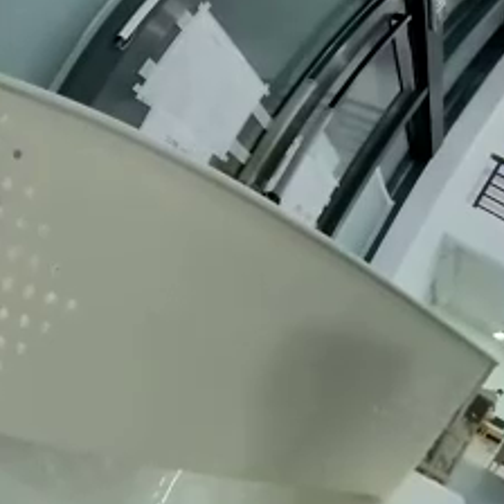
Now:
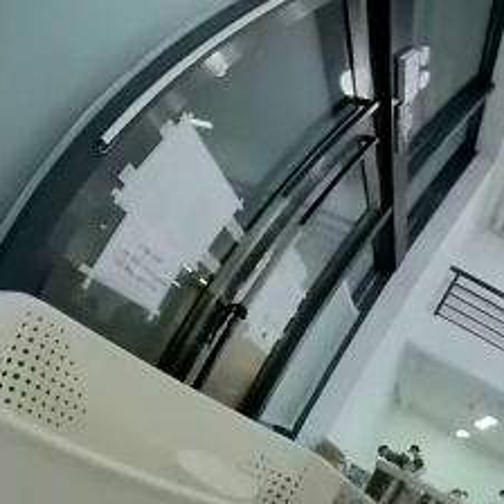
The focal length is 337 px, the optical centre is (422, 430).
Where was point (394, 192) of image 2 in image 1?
[429, 73]
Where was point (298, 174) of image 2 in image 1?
[324, 56]
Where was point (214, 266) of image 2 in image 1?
[243, 155]
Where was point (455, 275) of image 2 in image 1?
[497, 164]
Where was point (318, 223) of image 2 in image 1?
[347, 112]
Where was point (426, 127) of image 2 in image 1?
[462, 4]
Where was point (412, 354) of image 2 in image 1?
[450, 248]
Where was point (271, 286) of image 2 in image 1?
[302, 174]
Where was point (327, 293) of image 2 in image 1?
[360, 181]
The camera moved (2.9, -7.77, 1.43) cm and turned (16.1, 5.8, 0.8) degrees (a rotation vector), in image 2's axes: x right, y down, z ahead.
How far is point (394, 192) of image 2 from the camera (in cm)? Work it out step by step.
Same point in image 1: (429, 73)
Lens distortion: too large to triangulate
Depth by eye ~ 221.2 cm
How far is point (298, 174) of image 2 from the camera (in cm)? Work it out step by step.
Same point in image 1: (324, 56)
Lens distortion: too large to triangulate
Depth by eye ~ 127.2 cm
